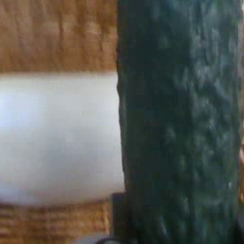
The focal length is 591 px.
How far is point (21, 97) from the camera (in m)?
0.263
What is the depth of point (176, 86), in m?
0.132
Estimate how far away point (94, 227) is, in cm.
30.0
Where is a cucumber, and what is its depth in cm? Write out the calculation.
Pixel: (180, 87)
Edge pixels: (120, 102), (242, 104)
Apparent span = sqrt((242 - 120)^2 + (104 - 102)^2) = 122 px
Real span ≈ 2.8 cm
Depth = focal length * real span / apparent span = 591 * 2.8 / 122 = 13.6 cm
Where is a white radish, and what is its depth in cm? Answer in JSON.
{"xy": [30, 136], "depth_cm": 25.9}
